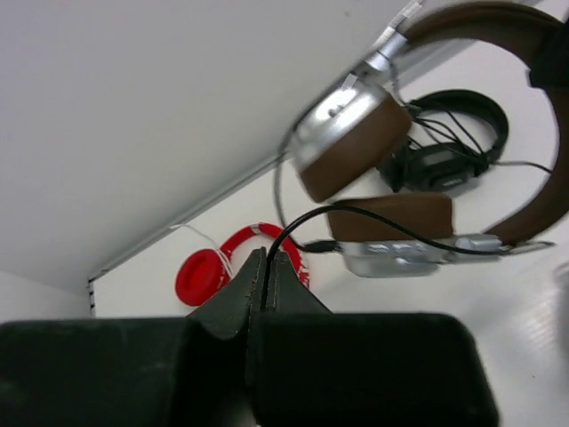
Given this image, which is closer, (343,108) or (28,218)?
(343,108)

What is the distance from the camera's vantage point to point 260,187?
0.63 m

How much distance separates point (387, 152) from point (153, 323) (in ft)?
0.56

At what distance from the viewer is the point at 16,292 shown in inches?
26.17

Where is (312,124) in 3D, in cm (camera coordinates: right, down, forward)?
(1.4, -4.9, 19.1)

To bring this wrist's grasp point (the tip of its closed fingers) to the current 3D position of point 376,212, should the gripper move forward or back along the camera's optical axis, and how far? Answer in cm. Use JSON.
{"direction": "forward", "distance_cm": 4.3}

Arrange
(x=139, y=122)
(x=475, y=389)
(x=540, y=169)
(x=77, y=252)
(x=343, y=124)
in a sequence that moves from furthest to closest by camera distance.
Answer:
1. (x=77, y=252)
2. (x=139, y=122)
3. (x=540, y=169)
4. (x=343, y=124)
5. (x=475, y=389)

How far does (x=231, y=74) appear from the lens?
0.54 meters

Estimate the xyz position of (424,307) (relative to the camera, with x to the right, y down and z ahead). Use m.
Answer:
(0.173, 0.118, 0.439)

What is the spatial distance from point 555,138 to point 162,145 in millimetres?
588

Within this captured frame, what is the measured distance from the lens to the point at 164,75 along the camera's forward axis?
0.50m

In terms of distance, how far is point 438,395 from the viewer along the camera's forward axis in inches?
1.17

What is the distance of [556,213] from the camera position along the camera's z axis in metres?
0.20

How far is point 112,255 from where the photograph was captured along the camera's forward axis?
727 millimetres

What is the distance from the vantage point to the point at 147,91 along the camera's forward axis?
51.2cm

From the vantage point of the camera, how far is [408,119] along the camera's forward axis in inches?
7.24

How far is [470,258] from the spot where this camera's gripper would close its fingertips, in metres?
0.13

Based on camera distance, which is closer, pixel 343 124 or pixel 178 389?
pixel 178 389

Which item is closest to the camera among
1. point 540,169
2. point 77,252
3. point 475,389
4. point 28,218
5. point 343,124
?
point 475,389

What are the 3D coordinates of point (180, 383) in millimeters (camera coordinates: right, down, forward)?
(-11, 18, 37)

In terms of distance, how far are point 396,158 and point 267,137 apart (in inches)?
10.61

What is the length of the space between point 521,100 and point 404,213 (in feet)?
1.52

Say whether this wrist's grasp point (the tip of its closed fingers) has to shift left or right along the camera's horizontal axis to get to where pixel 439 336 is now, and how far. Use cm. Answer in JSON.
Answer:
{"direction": "right", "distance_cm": 2.1}

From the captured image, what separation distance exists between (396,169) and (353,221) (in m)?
0.30

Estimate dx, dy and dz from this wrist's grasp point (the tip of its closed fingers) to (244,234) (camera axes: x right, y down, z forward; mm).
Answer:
(-66, 15, 429)

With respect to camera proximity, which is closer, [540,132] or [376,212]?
[376,212]

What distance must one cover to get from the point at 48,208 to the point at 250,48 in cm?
43.4
